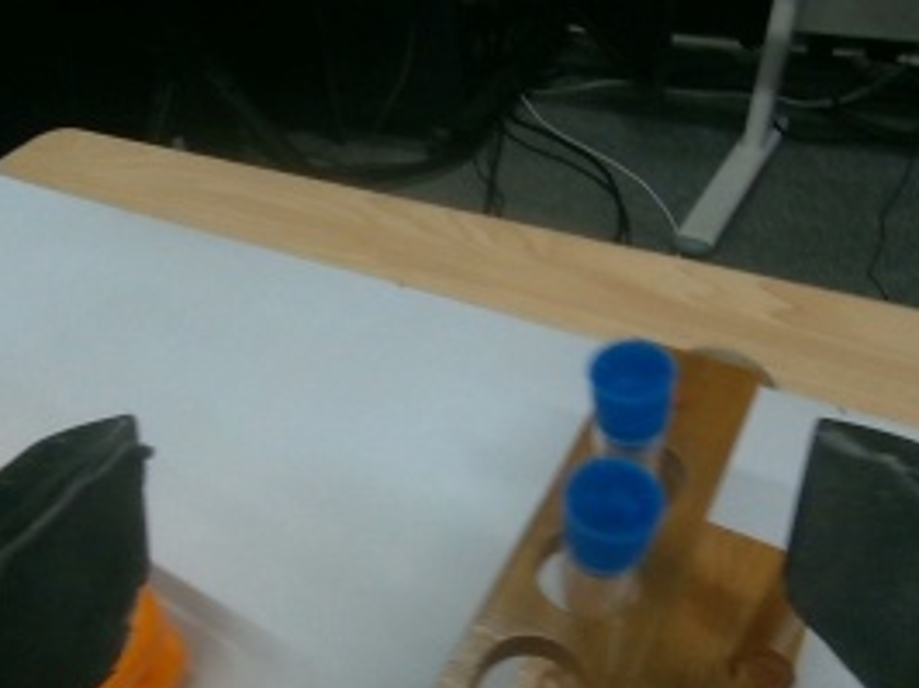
(1) how wide the blue cap located at (613, 492) is? Answer in inches.
Solution: 0.6 in.
(2) Tell me how far into the scene the blue cap located at (613, 492) sits, measured from the camera. Answer in inches.
Solution: 5.0 in.
